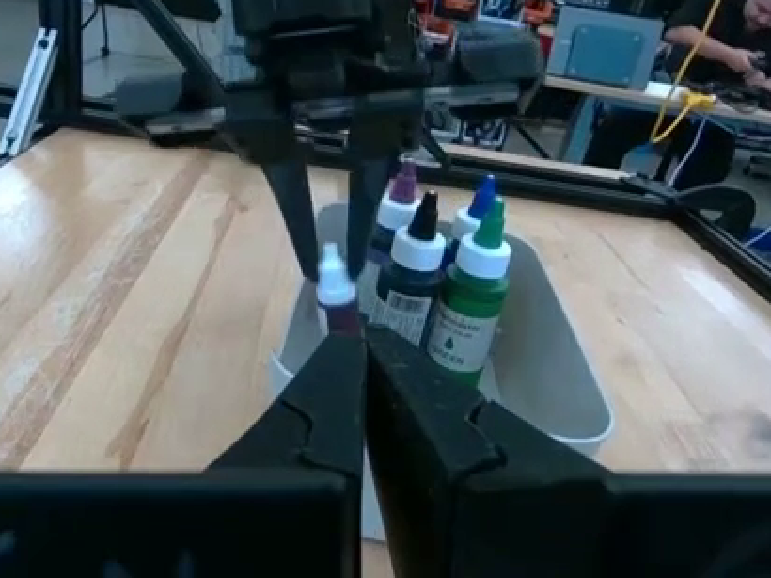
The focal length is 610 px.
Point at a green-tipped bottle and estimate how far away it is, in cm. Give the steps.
Position in the image: (472, 296)
Endpoints: (444, 283), (504, 300)
Apparent size = √((504 − 444)² + (300 − 283)²) = 62 px
Real size ≈ 3.3 cm
Distance = focal length × real size / apparent size = 610 × 3.3 / 62 = 32.5 cm
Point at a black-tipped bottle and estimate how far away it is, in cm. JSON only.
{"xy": [409, 277], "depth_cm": 32.5}
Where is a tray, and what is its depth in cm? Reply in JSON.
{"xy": [538, 379], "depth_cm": 31.2}
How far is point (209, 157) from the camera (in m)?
0.678
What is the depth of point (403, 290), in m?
0.327
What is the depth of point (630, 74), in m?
2.094
